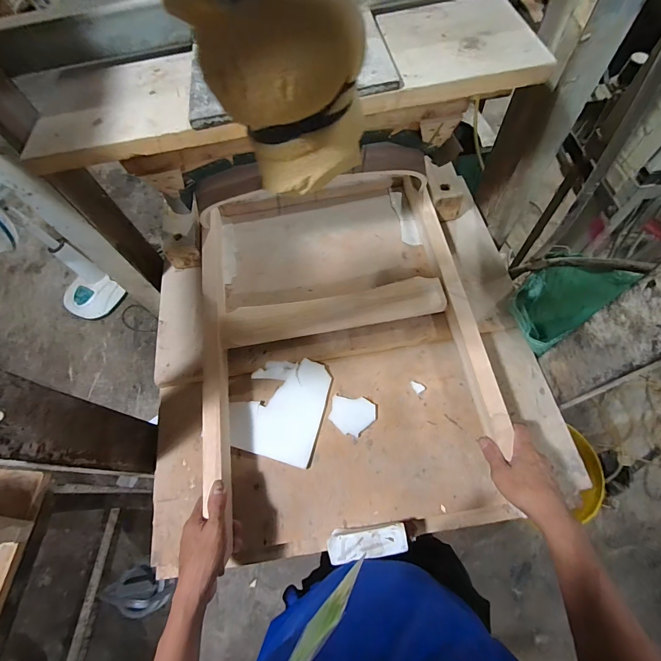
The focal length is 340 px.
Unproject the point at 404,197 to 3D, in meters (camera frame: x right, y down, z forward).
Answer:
(0.181, -0.328, 0.831)

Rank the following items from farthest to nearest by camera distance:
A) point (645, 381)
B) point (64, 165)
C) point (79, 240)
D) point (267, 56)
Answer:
point (645, 381)
point (79, 240)
point (64, 165)
point (267, 56)

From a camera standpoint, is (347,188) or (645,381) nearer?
(347,188)

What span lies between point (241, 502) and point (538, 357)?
24.78 inches

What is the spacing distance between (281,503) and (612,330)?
1.922 ft

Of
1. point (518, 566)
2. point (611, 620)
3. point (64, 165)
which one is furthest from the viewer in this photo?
point (518, 566)

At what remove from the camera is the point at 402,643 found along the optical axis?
0.978 ft

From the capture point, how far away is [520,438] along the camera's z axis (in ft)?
1.696

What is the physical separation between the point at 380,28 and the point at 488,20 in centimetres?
14.2

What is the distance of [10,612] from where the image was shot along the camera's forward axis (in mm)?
641

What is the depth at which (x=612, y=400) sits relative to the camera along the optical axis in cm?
140.8

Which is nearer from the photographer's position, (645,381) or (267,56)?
(267,56)

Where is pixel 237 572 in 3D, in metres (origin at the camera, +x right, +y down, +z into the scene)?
(-0.348, 0.904, 1.262)

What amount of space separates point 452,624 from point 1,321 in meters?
2.385

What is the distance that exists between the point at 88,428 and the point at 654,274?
809 mm

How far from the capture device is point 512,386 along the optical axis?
2.128ft

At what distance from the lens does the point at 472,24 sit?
44.9cm

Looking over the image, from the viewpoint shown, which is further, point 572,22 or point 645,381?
point 645,381

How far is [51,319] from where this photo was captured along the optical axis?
1.793 metres

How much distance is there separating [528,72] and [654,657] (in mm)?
632

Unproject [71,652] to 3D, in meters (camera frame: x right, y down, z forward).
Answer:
(-0.852, 1.058, 1.109)

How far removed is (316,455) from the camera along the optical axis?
61.6 cm

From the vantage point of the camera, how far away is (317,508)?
0.585m
